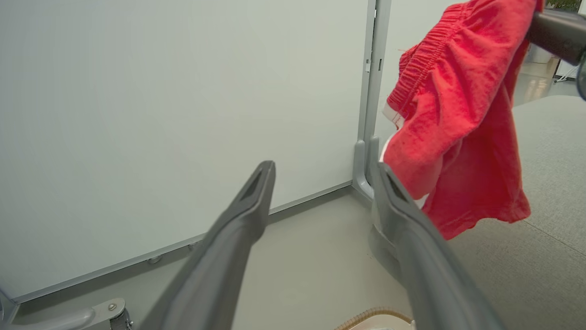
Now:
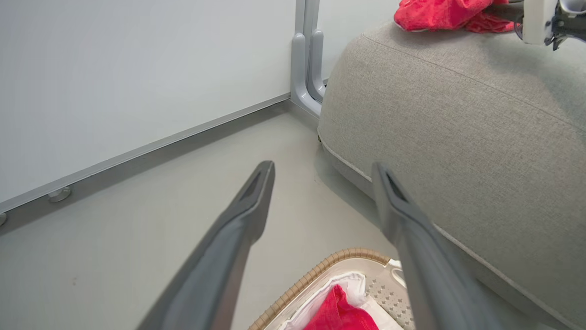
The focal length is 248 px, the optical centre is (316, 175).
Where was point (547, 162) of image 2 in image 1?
[527, 258]
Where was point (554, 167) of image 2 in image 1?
[533, 262]
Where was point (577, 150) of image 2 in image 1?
[547, 250]
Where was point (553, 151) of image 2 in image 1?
[530, 250]
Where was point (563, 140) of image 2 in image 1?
[536, 242]
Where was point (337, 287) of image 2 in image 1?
out of view
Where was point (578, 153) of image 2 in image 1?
[548, 253]
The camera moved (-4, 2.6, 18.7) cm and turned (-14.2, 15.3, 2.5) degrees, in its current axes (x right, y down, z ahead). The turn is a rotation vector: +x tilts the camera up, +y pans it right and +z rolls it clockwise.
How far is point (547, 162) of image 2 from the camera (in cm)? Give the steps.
Same point in image 1: (527, 258)
Lens distortion: too large to triangulate
Depth by eye ≈ 25.8 cm
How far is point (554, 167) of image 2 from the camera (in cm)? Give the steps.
Same point in image 1: (533, 262)
Lens distortion: too large to triangulate
Depth by eye ≈ 25.5 cm
